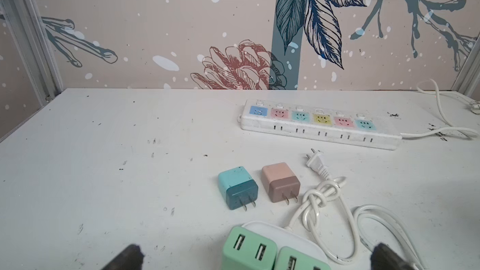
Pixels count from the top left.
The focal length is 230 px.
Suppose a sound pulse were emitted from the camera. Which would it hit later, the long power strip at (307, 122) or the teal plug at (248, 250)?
the long power strip
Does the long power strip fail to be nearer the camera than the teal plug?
yes
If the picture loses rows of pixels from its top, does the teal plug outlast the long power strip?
yes
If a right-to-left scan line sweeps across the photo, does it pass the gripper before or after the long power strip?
after
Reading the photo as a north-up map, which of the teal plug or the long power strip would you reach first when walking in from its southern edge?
the teal plug
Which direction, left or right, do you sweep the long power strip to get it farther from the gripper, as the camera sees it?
right
